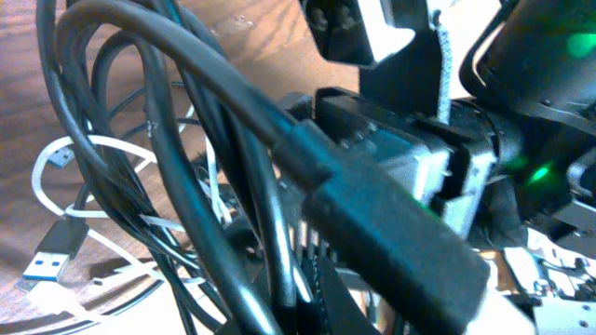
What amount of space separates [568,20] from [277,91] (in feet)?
0.962

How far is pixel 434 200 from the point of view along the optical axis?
11.1 centimetres

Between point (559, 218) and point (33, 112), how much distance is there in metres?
0.305

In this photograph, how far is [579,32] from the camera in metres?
0.116

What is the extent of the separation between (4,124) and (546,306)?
478 mm

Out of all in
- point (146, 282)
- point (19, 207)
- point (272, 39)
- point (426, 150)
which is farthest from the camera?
point (272, 39)

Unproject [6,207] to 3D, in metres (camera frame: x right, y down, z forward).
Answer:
(-0.161, 0.022, 0.164)

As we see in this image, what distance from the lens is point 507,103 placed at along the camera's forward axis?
0.467ft

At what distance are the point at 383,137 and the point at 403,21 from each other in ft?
0.139

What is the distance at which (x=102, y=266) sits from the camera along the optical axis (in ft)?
0.621

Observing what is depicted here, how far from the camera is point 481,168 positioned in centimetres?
10.8

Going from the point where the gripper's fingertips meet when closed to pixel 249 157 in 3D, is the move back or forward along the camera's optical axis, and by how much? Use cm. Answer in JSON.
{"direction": "back", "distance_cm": 2.9}

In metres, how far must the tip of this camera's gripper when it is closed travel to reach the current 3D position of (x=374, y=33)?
0.085

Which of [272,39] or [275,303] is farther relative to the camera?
[272,39]

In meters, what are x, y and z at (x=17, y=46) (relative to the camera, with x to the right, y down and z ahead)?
(-0.178, -0.076, 0.189)

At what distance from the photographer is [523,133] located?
146 mm

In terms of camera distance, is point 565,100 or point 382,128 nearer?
point 382,128

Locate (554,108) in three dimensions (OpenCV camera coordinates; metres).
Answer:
(0.114, -0.027, 0.134)

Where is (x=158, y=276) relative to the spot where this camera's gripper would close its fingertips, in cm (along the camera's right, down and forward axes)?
(-9.8, 4.3, 11.5)

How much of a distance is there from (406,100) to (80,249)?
205 millimetres

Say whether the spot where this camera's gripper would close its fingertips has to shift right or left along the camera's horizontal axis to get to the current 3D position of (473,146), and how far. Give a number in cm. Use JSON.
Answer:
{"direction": "right", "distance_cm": 6.2}

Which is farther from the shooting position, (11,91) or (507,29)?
(11,91)

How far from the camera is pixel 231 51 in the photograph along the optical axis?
33.6 cm

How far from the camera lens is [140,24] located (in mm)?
61

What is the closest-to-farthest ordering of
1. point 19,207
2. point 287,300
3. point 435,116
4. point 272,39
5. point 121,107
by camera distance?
point 287,300, point 435,116, point 19,207, point 121,107, point 272,39

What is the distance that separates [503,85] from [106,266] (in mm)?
247

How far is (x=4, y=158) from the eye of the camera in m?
0.169
